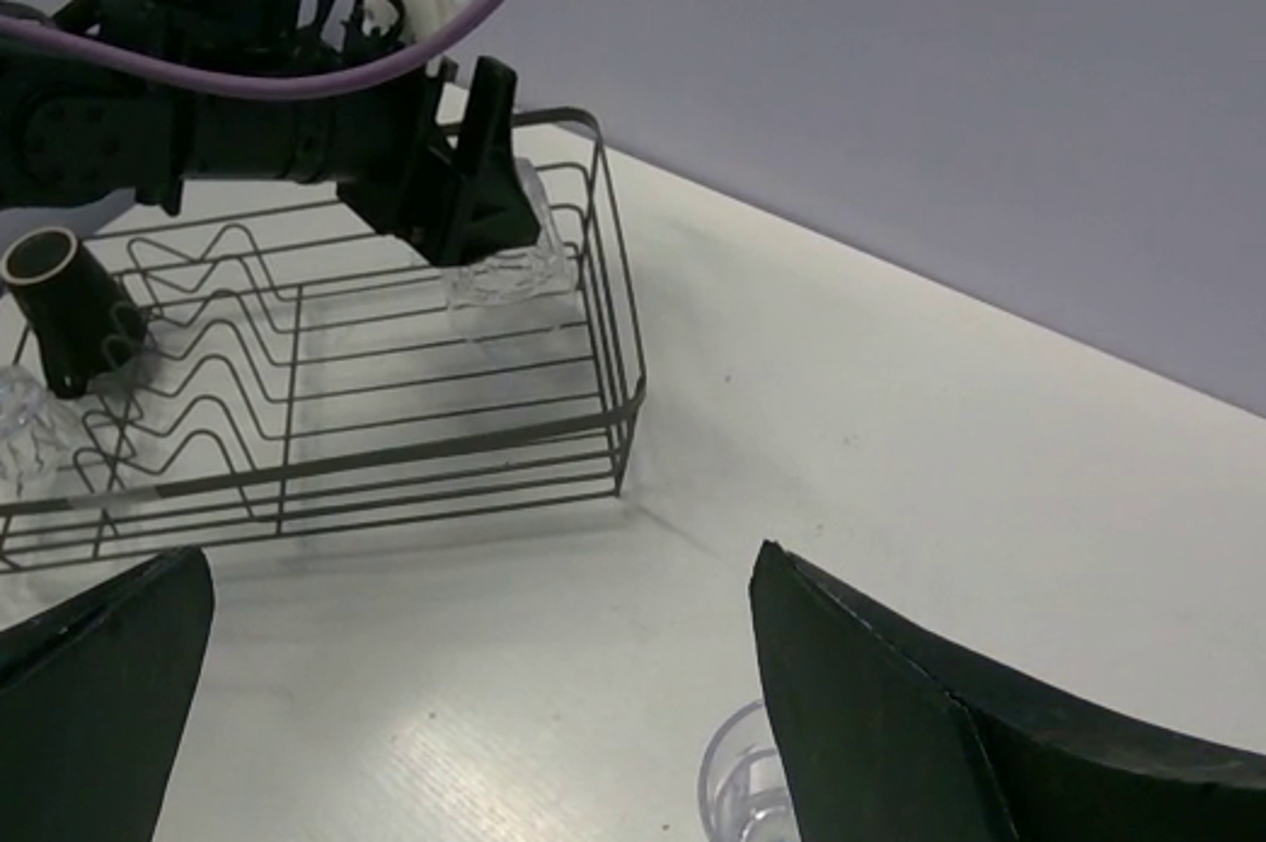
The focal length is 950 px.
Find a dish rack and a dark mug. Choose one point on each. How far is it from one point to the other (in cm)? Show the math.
Dish rack: at (311, 395), depth ≈ 62.2 cm
Dark mug: at (90, 330), depth ≈ 60.1 cm
Gap across the image ≈ 14.2 cm
Depth gap = 62.2 - 60.1 = 2.1 cm
Distance = sqrt(gap across the image^2 + depth gap^2) = sqrt(14.2^2 + 2.1^2) = 14.4 cm
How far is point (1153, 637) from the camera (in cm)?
45.8
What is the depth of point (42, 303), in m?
0.576
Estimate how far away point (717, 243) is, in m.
0.665
